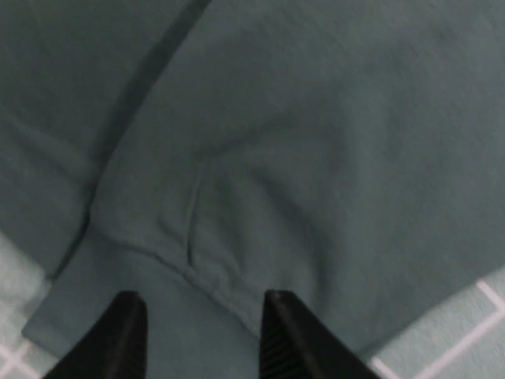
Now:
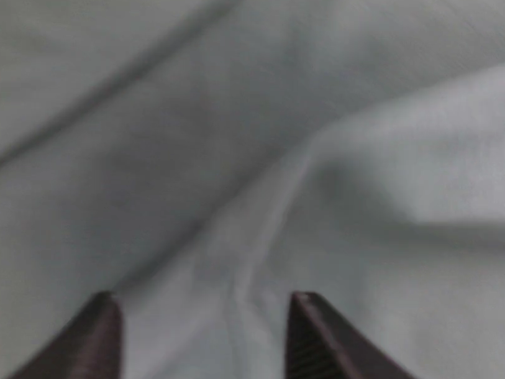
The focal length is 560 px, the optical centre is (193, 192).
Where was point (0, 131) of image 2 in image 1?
out of view
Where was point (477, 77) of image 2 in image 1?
out of view
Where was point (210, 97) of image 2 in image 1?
out of view
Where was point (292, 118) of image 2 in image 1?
out of view
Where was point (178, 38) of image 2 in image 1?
out of view
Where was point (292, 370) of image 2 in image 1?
on the gripper
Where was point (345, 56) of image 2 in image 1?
out of view
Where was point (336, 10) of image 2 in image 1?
out of view
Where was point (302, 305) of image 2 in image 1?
on the gripper
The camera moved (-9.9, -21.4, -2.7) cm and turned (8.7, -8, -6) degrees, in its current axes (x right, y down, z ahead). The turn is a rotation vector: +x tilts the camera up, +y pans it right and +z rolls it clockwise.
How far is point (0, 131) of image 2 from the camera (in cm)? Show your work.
Same point in image 1: out of view, so can't triangulate
Estimated depth: about 18.8 cm
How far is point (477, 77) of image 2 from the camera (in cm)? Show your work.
Same point in image 1: out of view, so can't triangulate
Estimated depth: about 15.0 cm
